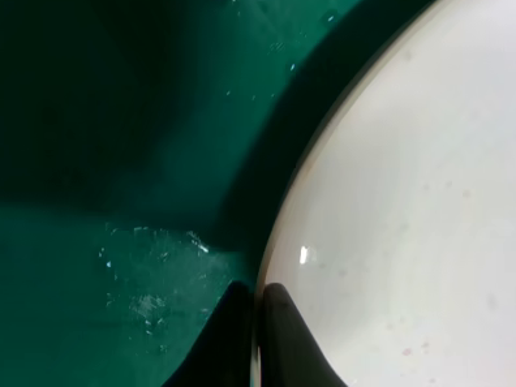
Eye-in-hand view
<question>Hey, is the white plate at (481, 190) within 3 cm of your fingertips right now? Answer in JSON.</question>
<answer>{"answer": false}</answer>
